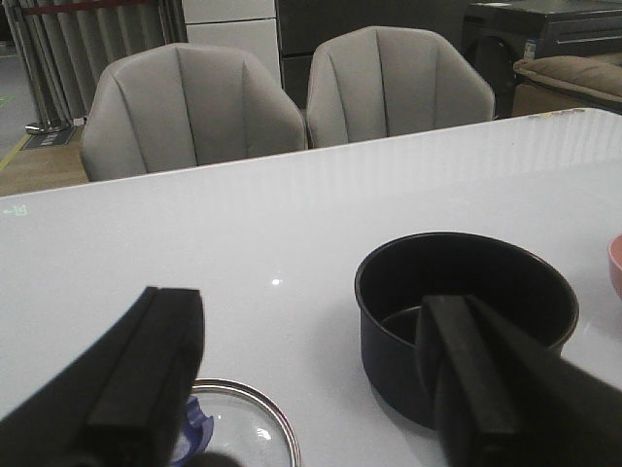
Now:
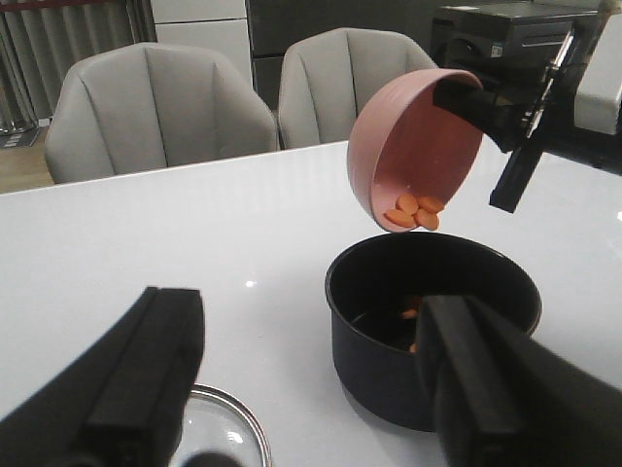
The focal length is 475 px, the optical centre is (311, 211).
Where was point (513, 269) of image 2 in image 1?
[548, 271]
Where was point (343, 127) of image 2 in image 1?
[372, 127]
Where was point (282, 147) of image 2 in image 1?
[310, 146]
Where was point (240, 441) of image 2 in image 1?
[269, 438]
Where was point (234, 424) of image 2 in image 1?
[263, 421]
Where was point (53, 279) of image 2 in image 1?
[89, 274]
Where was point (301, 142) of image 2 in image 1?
[329, 141]
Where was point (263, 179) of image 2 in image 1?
[292, 178]
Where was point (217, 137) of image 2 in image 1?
[246, 136]
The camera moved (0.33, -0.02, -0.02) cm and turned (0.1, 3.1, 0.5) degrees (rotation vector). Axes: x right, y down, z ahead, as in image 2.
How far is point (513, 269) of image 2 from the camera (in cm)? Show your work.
In image 1: (548, 271)
Lens distortion: small
Corrected for the turn = (548, 271) rotated by (-0.1, -3.1, -0.5) degrees = (517, 268)
Parallax in x = 517 − 513 = 4 px, too small to triangulate
Depth by eye ≈ 40.9 cm
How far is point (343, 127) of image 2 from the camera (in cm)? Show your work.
In image 1: (372, 127)
Lens distortion: small
Corrected for the turn = (372, 127) rotated by (-0.1, -3.1, -0.5) degrees = (345, 128)
Parallax in x = 345 − 343 = 2 px, too small to triangulate
Depth by eye ≈ 125.4 cm
